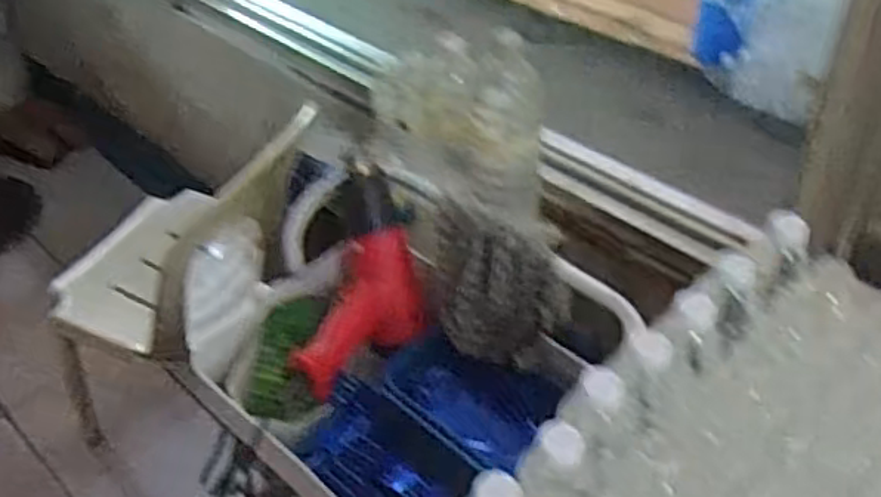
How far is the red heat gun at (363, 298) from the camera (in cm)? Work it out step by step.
Edge pixels: (384, 175), (315, 397)
True size ≈ 26.0 cm
Size in pixels = √((384 - 315)² + (397 - 175)²) = 232 px
Focal length ≈ 830 px
Distance = focal length × true size / size in pixels = 830 × 26.0 / 232 = 93.0 cm
